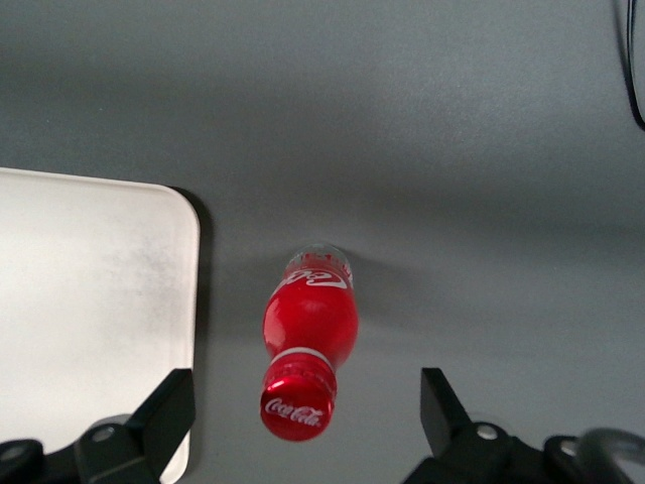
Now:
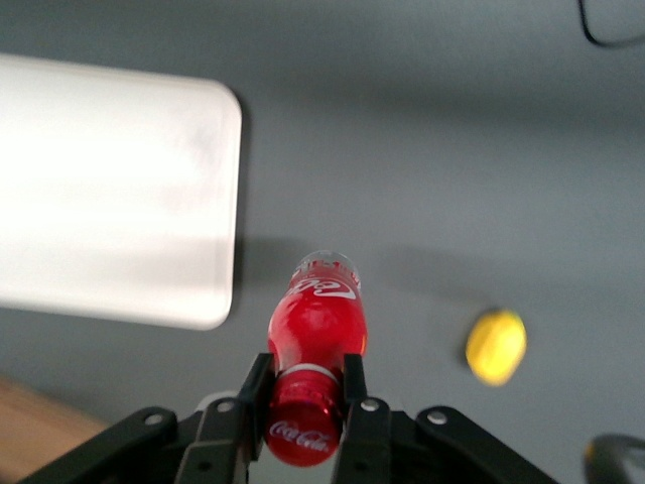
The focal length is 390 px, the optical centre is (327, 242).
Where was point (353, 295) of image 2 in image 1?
moved
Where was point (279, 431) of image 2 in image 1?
moved
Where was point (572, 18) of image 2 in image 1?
[617, 100]
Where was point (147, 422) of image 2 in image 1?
on the gripper
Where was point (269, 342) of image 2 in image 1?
moved
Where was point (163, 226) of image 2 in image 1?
[99, 362]
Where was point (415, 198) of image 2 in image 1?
[428, 321]
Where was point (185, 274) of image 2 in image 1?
hidden
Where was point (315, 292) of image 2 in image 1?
moved
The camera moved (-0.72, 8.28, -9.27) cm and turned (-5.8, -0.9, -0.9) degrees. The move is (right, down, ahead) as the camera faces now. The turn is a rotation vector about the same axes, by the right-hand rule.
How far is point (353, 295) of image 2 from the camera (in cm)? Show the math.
Same point in image 1: it moved, so can't triangulate
Estimated depth ≈ 19.3 cm
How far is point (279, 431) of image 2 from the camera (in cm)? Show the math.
Same point in image 1: it moved, so can't triangulate
Estimated depth ≈ 12.4 cm
